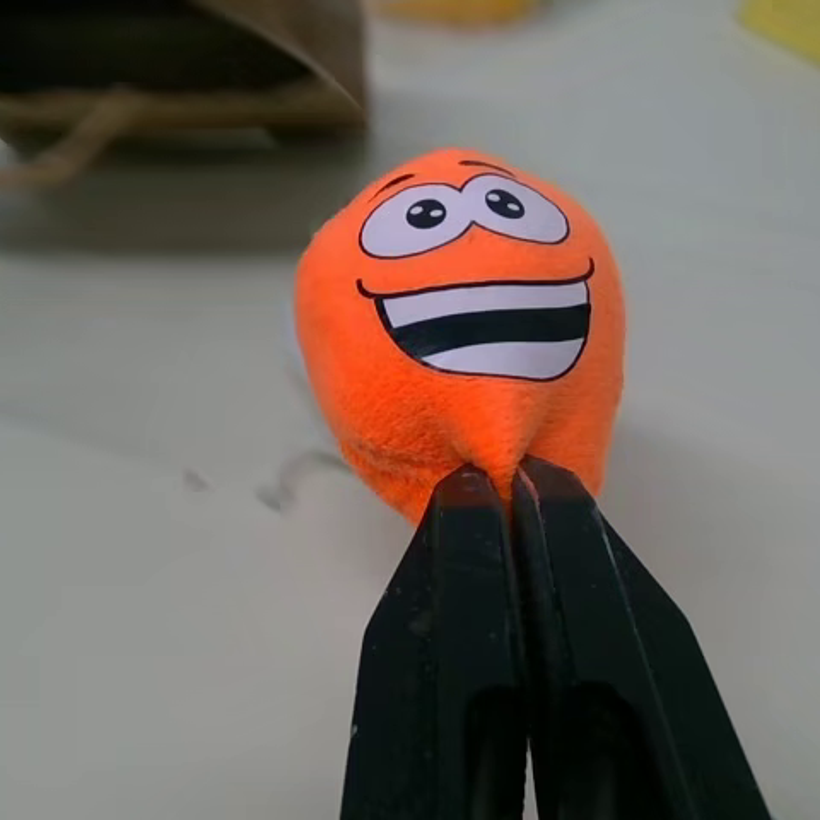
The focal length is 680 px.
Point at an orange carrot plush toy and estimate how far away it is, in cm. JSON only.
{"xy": [462, 311], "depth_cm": 11.1}
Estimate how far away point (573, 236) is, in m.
0.128
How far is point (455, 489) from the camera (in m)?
0.086
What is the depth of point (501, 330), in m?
0.110
